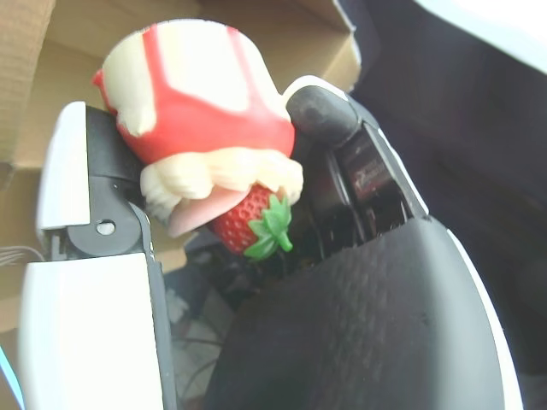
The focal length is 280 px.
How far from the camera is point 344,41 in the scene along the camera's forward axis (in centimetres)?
22.9
